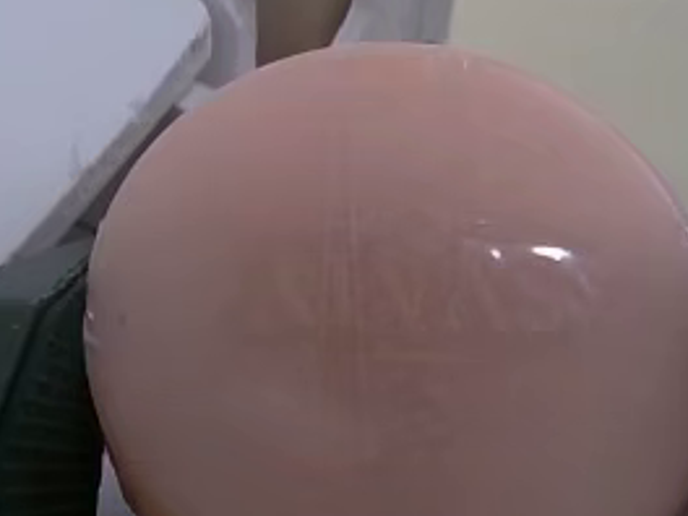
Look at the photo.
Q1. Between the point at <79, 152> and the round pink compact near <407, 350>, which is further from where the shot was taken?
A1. the point at <79, 152>

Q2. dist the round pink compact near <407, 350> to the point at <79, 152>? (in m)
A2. 0.051 metres

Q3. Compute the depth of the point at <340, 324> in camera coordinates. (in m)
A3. 0.085 metres

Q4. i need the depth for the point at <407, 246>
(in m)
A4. 0.087 metres

